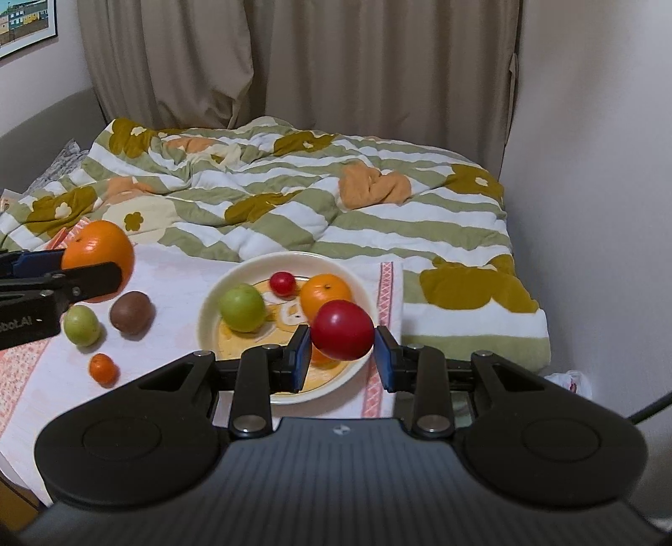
Need the farther of the point at x=129, y=170 and the point at x=384, y=82 from the camera. Answer in JSON. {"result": "point at x=384, y=82"}
What is the distance between the camera and the point at x=321, y=366? (in centimetres) No need to be exact. Answer in JSON. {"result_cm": 31}
Is the point at x=144, y=83 nearer the camera than the point at x=281, y=340 is? Answer in JSON. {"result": false}
Does the point at x=431, y=199 fall at a range of less than 200 cm from the camera? Answer in JSON. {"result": true}
Tell me the distance from the viewpoint to the point at x=363, y=410. (in centimetres) No need to be exact. Answer in JSON. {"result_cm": 28}
